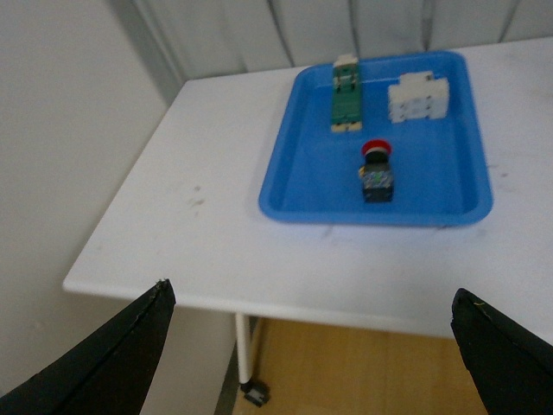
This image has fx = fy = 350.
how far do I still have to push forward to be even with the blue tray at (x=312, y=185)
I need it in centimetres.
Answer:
35.3 centimetres or so.
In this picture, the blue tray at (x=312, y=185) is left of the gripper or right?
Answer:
Looks like right.
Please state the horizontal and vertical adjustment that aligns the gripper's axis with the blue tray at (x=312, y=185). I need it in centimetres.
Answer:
Go 4.1 centimetres right and 13.6 centimetres down.
